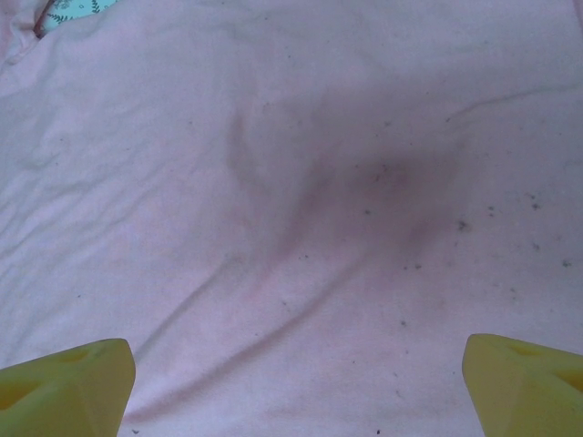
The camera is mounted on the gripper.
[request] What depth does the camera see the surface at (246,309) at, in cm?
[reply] 19.6 cm.
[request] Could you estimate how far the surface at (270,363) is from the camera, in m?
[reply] 0.187 m.
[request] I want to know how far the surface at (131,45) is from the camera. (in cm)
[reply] 26.2 cm.
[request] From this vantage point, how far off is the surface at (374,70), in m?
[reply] 0.207 m.
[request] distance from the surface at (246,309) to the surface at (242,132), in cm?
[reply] 10.7 cm.
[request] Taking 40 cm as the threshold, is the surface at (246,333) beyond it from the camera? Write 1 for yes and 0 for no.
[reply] 0
